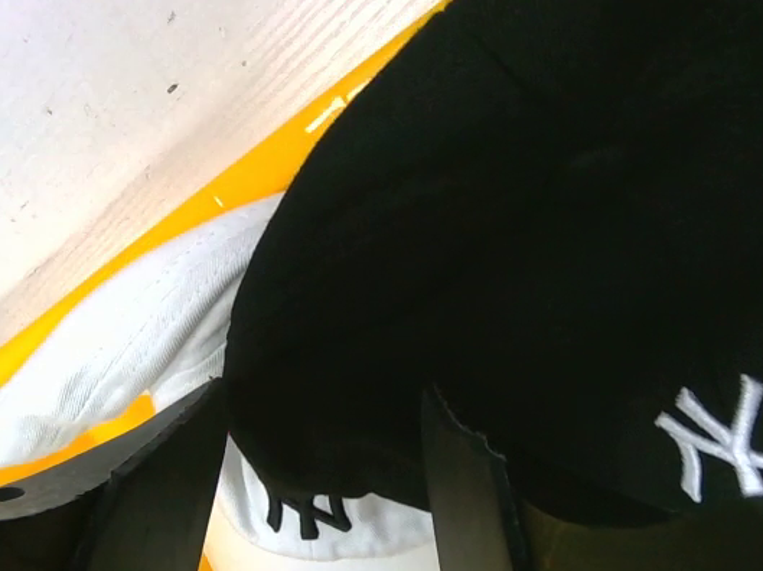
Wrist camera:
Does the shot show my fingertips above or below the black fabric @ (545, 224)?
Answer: The fingertips appear below the black fabric @ (545, 224) in the shot.
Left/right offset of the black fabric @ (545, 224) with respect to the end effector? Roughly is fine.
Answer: Maybe 5 centimetres to the right.
